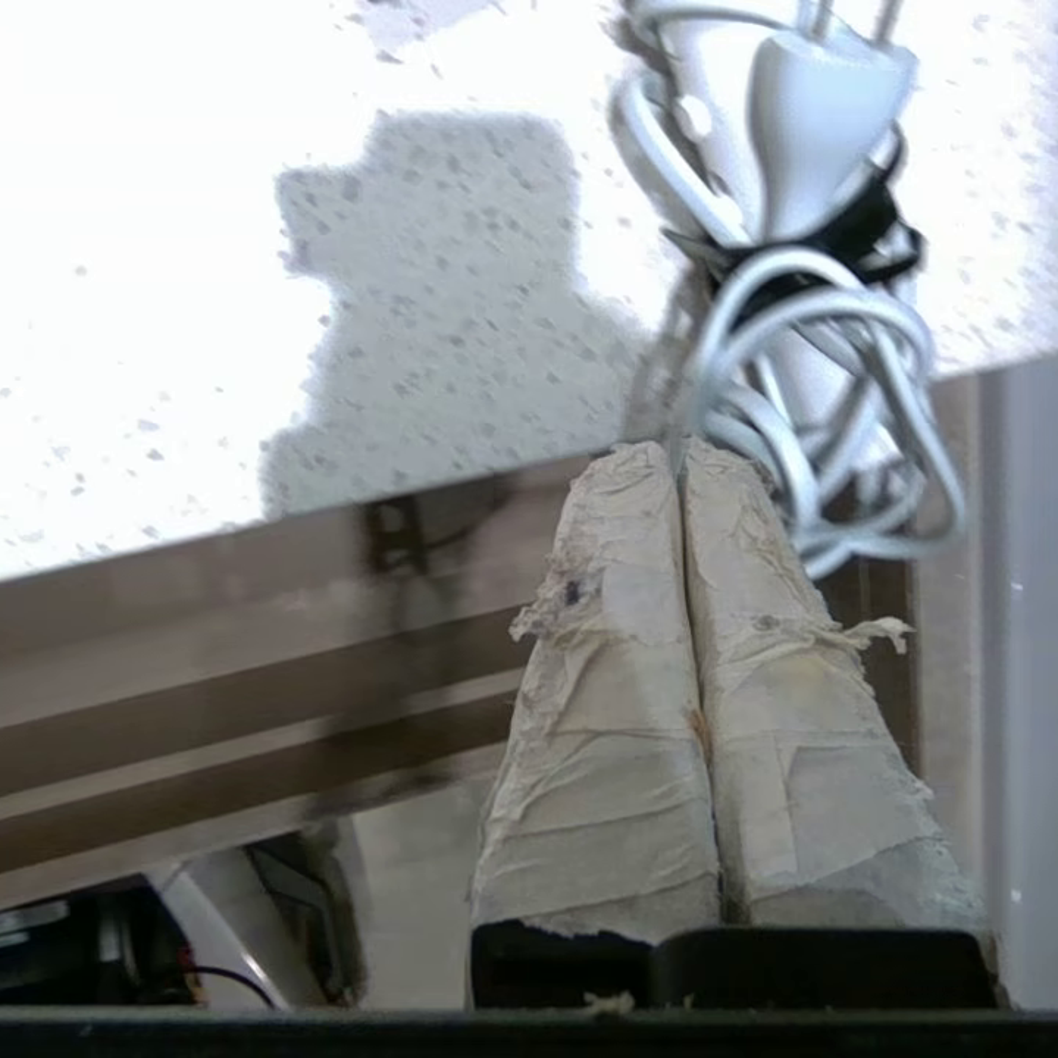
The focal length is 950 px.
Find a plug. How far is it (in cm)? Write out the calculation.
Location: (832, 83)
Edges: (751, 132), (888, 132)
Apparent span = 888 - 751 = 137 px
Physical span: about 2.9 cm
Distance from the camera = focal length * physical span / apparent span = 950 * 2.9 / 137 = 20.1 cm
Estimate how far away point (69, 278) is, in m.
0.198
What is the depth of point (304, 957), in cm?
99.3
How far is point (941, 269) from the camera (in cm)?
26.8
